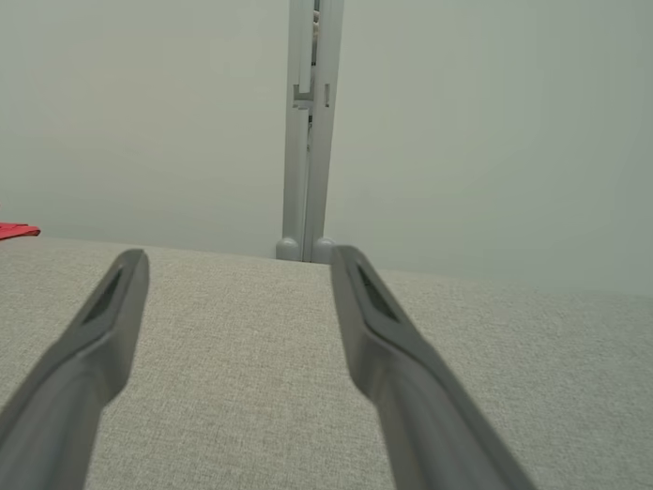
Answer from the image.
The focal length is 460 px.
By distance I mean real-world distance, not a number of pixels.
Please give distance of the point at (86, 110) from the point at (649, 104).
30.9 inches

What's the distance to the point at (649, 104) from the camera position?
26.7 inches

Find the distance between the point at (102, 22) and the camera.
23.9 inches

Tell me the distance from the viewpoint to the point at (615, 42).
25.5 inches

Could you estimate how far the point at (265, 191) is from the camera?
28.1 inches

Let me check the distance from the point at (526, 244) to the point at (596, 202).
4.1 inches

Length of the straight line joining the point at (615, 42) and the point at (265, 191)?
19.2 inches

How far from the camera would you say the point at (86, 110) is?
25.8 inches

